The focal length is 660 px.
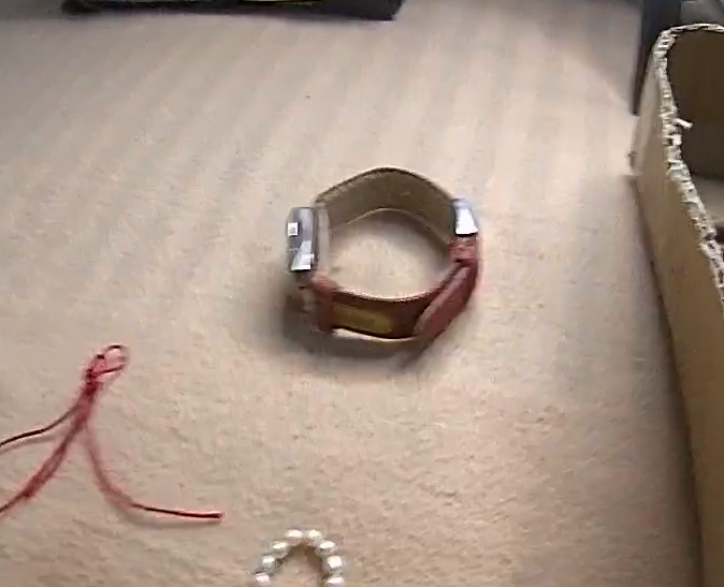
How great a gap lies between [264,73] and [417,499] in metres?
0.216

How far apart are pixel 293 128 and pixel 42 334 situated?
0.418 feet

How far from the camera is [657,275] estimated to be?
0.198 m

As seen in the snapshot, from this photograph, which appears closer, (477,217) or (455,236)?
(455,236)

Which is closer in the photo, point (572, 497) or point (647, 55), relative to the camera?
point (572, 497)

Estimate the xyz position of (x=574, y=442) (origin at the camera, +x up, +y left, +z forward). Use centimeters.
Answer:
(-3.8, -5.7, 16.8)

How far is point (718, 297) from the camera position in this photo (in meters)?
0.126

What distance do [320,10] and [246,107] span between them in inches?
3.74

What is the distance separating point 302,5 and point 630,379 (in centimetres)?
26.1

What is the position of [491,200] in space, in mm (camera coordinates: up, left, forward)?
(34, -45, 230)

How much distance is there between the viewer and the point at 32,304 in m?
0.217

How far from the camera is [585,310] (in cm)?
19.6

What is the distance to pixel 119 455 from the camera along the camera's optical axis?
174mm

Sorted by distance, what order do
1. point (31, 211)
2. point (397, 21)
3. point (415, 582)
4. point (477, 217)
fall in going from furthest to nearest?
point (397, 21), point (31, 211), point (477, 217), point (415, 582)

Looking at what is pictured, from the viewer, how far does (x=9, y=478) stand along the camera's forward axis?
0.173 metres

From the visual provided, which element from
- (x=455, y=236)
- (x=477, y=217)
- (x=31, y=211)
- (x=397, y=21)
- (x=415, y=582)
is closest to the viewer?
(x=415, y=582)

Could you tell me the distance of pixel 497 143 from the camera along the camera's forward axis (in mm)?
251

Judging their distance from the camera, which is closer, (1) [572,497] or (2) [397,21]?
(1) [572,497]

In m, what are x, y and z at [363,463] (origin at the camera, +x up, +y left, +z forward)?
(-0.044, -0.001, 0.168)

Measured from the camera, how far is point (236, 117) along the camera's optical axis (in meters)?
0.274

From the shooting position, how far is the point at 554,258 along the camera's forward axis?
0.690ft

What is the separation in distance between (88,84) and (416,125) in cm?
17.5
